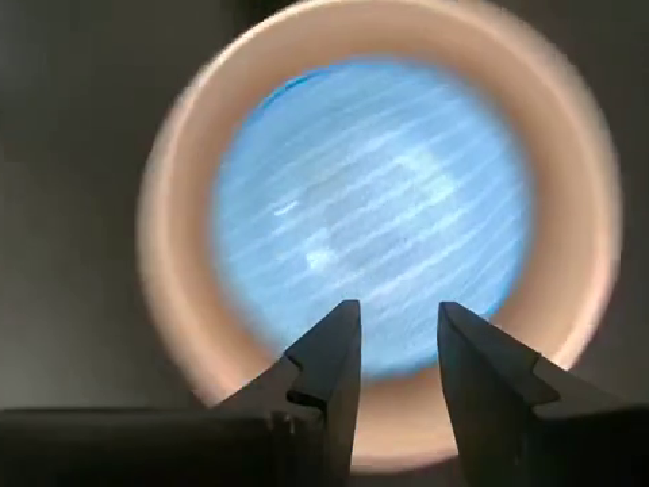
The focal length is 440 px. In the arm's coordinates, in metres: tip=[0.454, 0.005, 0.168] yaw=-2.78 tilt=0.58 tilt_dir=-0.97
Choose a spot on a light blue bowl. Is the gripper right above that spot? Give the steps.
Light blue bowl: at (411, 191)
Spot straight below the gripper: (405, 326)
Error right in the image ≈ 0.004 m
Error up in the image ≈ 0.067 m
Image right, in the arm's axes = (cos(yaw), sin(yaw)) = (cos(-2.78), sin(-2.78)) = (-0.935, -0.354)
Image up, in the arm's axes = (-sin(yaw), cos(yaw)) = (0.354, -0.935)
Move = error right × image right + error up × image up = 0.004 × (-0.935, -0.354) + 0.067 × (0.354, -0.935) = (0.020, -0.064) m
Target = tip + move = (0.454, 0.005) + (0.020, -0.064) = (0.474, -0.059) m
Length of the move = √(0.020² + (-0.064)²) = 0.067 m
Lined up (within 0.02 m)? 0.067 ≥ 0.02, so no
